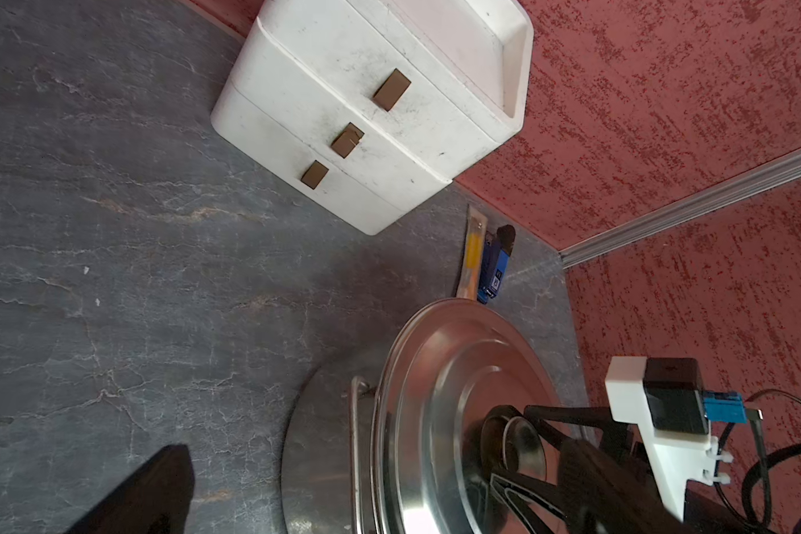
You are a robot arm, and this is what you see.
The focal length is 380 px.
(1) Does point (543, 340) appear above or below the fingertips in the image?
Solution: above
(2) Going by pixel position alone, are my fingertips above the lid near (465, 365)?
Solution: no
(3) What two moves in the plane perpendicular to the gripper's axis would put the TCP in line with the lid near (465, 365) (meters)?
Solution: 0.076 meters to the right and 0.144 meters down
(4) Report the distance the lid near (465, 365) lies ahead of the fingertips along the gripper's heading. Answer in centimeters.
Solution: 18.3 centimeters
